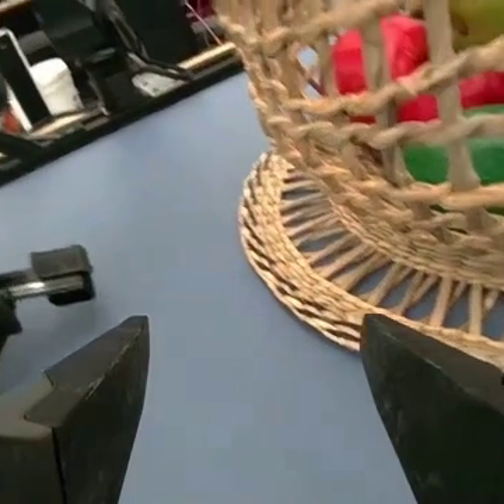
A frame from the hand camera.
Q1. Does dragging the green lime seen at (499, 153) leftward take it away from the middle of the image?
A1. no

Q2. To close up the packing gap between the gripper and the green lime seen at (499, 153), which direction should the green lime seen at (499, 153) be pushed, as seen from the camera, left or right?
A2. left

